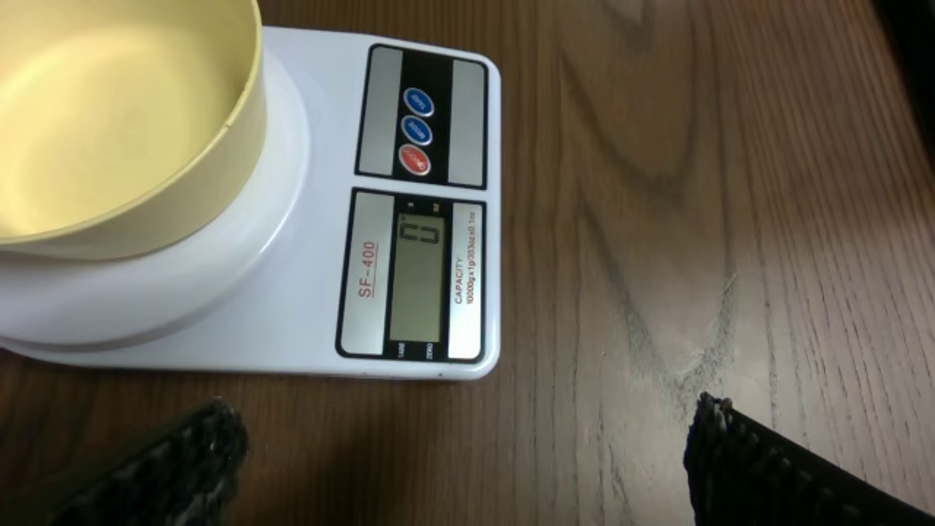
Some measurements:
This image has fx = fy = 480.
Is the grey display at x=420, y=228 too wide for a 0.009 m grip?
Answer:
Yes.
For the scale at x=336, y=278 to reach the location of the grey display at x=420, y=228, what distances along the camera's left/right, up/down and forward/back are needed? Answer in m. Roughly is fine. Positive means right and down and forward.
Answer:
[0.03, -0.02, 0.01]
